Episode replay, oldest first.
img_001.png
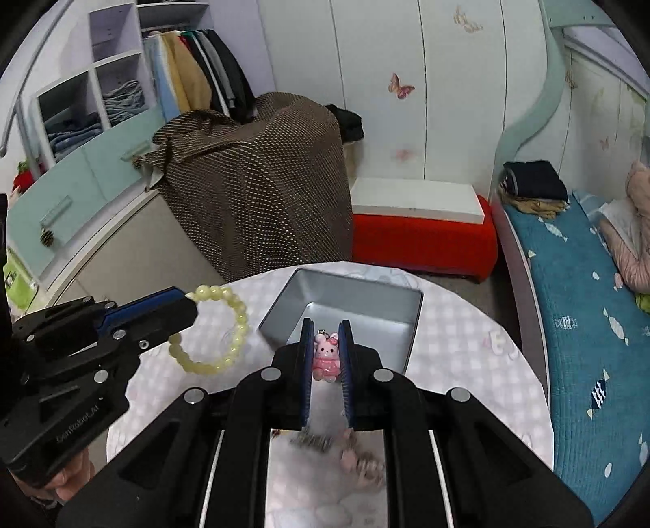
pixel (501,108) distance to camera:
0.776 m.
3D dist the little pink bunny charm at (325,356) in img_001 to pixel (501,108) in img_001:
1.309 m.
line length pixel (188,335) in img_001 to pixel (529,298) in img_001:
0.915 m.
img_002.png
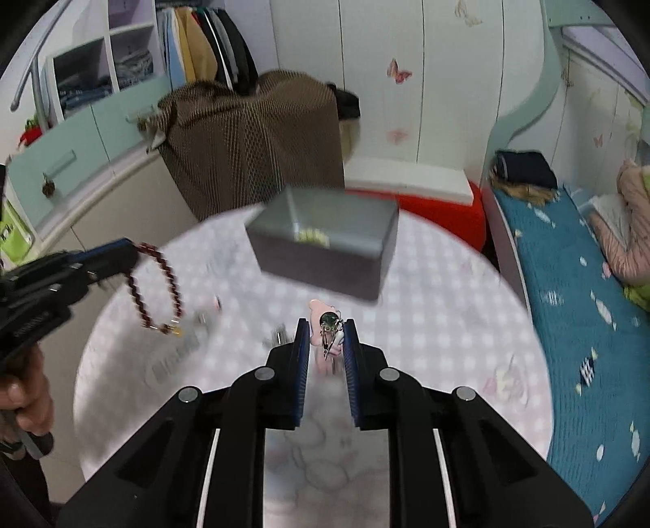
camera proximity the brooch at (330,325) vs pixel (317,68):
The brooch at (330,325).
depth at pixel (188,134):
0.657 m.
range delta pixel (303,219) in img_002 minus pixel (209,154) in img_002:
-0.361 m.
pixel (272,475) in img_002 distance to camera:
0.139 m.
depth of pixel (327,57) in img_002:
0.945 m.
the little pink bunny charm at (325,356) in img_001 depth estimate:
0.122 m.
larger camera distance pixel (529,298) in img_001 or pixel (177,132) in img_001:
Pixel (177,132) in img_001.
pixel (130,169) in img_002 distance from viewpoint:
0.609 m.
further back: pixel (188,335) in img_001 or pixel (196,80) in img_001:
Pixel (196,80) in img_001.
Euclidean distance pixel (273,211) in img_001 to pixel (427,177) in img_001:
0.923 m.
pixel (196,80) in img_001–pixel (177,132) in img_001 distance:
0.261 m.
